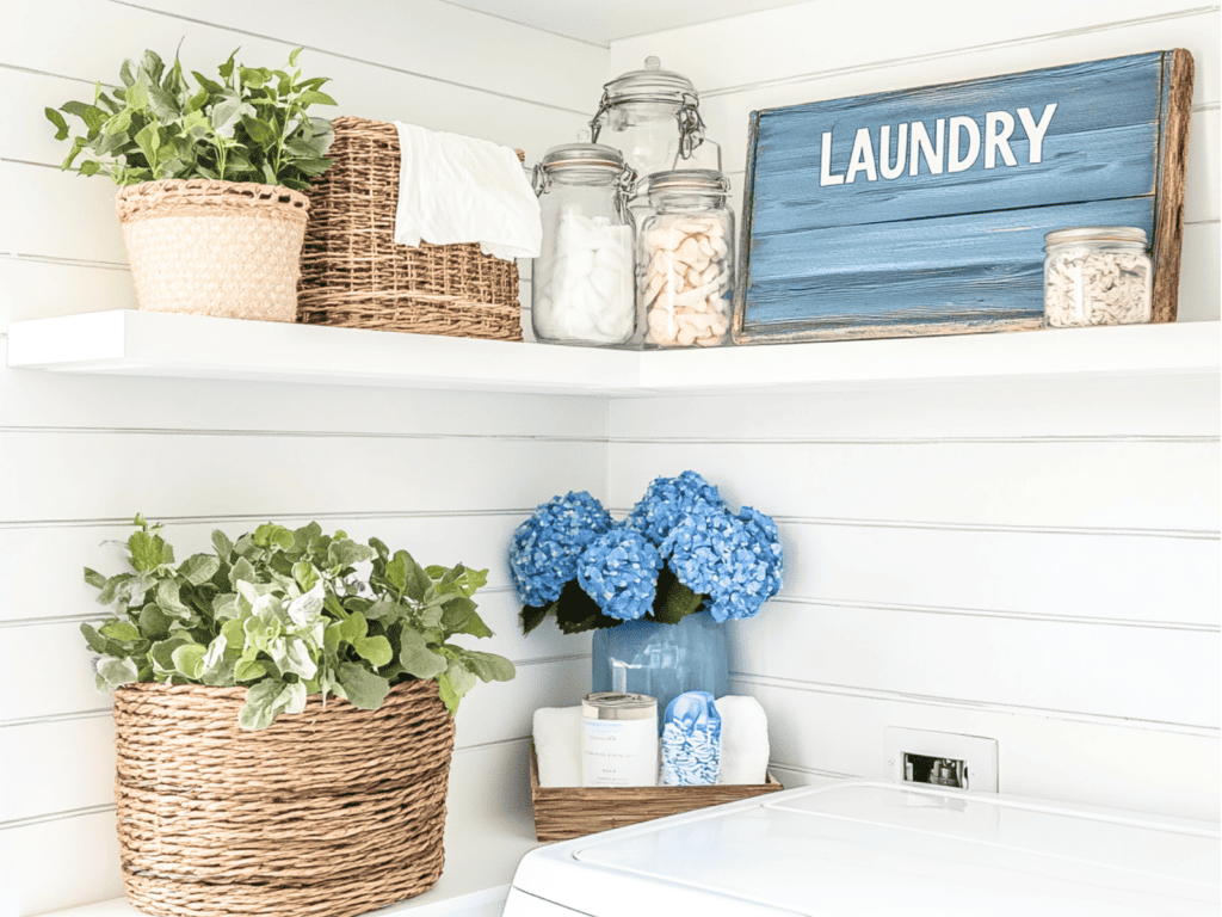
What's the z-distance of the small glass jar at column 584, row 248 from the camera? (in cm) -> About 227.4 centimetres from the camera.
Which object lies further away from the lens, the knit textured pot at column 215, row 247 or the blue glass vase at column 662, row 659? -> The blue glass vase, I'd say.
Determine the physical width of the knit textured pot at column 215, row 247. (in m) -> About 0.165 metres across.
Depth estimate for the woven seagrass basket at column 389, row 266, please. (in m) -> I'd say 2.074 metres.
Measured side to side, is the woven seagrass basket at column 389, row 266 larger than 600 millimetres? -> no
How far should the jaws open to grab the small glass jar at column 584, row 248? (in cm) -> Roughly 10.1 centimetres.
